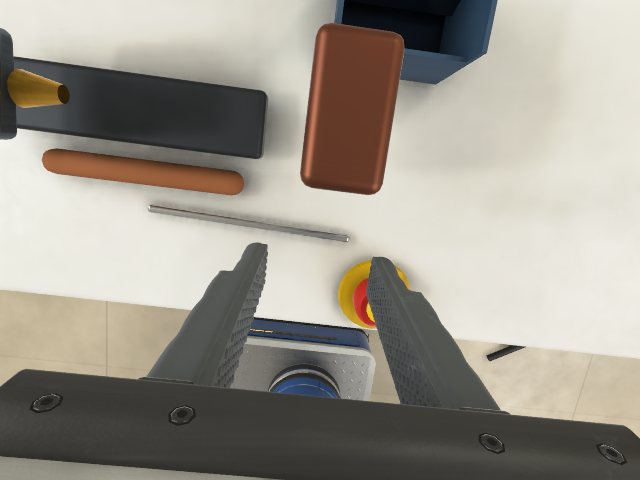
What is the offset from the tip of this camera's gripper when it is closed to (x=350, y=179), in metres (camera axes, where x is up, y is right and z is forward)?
(0.052, 0.019, 0.000)

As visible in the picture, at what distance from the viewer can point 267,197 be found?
16.83 inches

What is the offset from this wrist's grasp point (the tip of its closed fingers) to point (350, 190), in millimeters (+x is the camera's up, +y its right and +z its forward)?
(46, 19, 4)

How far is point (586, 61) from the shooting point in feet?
1.320

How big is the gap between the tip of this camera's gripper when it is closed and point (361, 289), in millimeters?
213

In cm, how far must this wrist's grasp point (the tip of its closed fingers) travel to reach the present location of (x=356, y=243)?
23.9

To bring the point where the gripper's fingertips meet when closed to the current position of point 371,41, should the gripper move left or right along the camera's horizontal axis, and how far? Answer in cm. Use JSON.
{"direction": "right", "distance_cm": 2.9}

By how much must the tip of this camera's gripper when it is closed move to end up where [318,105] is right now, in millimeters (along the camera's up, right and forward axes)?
(91, 0, -9)

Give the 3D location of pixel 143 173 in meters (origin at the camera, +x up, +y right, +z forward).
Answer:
(0.072, -0.192, 0.392)

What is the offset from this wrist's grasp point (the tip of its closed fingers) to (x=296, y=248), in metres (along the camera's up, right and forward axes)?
(0.007, -0.028, 0.234)

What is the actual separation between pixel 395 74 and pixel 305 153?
0.213ft

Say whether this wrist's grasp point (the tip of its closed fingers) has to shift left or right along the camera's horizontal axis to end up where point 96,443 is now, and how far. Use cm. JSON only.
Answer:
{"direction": "left", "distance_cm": 3.5}

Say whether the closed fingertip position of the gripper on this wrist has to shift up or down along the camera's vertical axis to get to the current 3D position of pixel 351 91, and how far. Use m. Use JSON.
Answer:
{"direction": "up", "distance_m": 0.098}

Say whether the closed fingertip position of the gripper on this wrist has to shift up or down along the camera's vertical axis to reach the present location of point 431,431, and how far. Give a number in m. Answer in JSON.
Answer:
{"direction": "down", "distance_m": 0.020}

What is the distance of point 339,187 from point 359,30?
83 millimetres

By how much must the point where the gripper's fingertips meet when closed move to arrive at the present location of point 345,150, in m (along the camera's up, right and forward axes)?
(0.068, 0.016, -0.004)

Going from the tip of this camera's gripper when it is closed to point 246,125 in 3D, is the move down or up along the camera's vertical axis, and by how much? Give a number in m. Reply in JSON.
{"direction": "up", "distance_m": 0.136}

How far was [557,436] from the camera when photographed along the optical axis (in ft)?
0.239

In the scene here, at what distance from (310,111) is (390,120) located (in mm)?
45

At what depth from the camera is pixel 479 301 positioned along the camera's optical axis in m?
0.461
